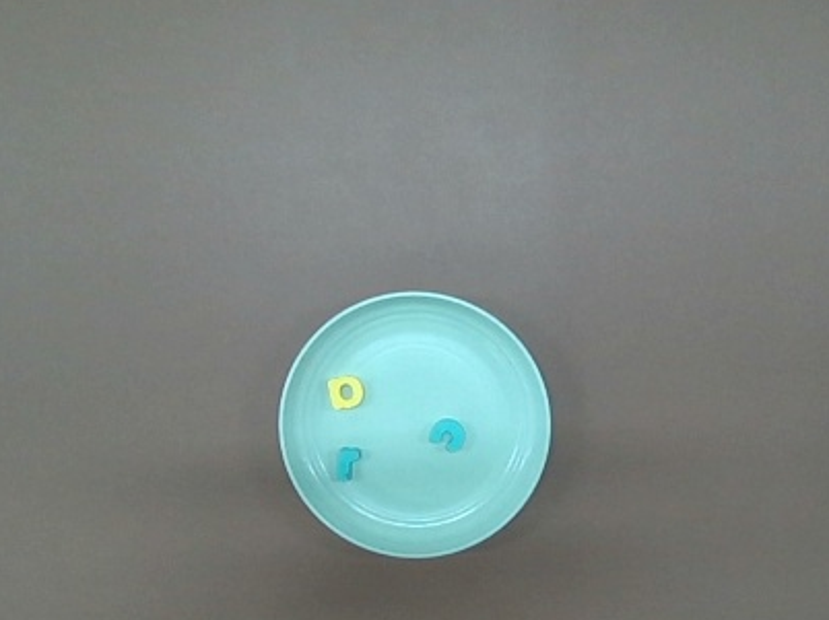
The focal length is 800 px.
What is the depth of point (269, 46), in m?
0.56
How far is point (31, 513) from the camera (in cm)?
61.8
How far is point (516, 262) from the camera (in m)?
0.59
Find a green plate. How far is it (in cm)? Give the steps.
Pixel: (413, 456)
Edges: (279, 425), (549, 425)
Apparent span = 549 − 279 = 270 px
Actual span ≈ 19.7 cm
Distance = focal length × actual span / apparent span = 800 × 19.7 / 270 = 58.4 cm
